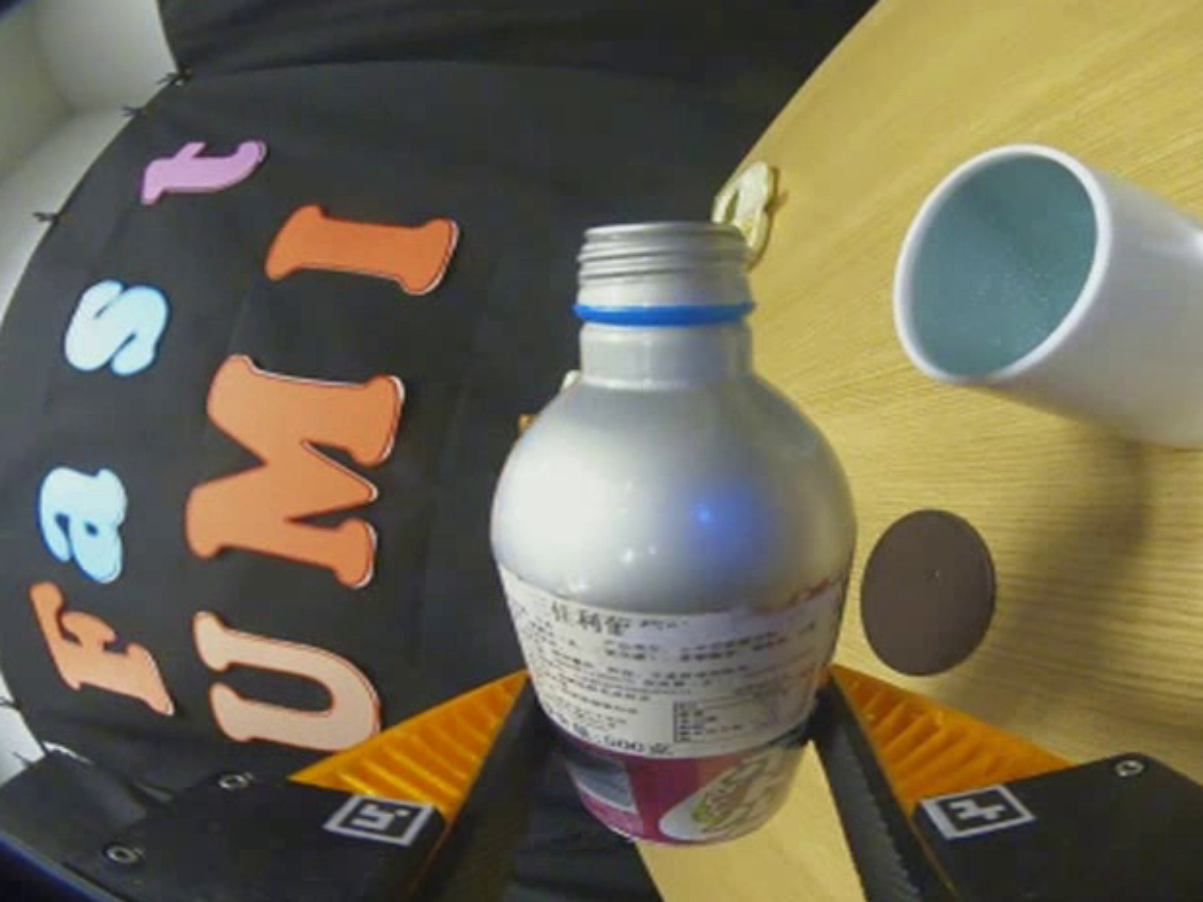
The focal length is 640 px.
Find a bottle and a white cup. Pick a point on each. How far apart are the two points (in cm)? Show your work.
Bottle: at (673, 490), depth ~ 8.9 cm
White cup: at (1104, 310), depth ~ 8.1 cm
Offset in the image plane ~ 7.7 cm
Depth offset = 8.9 - 8.1 = 0.8 cm
Total distance = sqrt(offset in the image plane**2 + depth offset**2) = sqrt(7.7**2 + 0.8**2) = 7.7 cm
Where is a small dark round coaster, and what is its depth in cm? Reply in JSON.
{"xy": [931, 572], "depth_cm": 22.3}
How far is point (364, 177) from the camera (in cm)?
68.4
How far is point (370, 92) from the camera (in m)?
0.668
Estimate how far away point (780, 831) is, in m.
0.290
